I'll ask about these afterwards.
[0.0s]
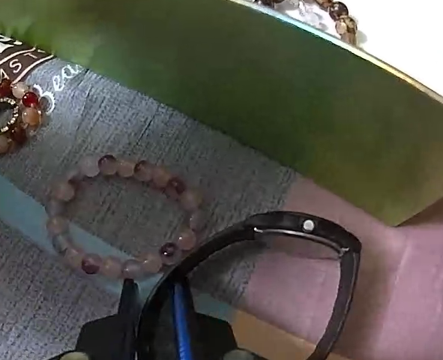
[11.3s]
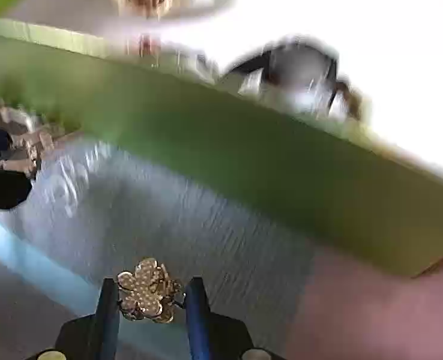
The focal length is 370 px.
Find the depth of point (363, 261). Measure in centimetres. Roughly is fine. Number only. 15
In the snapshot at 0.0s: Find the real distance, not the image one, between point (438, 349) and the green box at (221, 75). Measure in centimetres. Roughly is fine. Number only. 13
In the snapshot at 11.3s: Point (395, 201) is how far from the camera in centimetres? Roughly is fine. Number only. 11
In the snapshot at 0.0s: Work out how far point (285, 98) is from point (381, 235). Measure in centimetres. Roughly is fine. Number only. 7
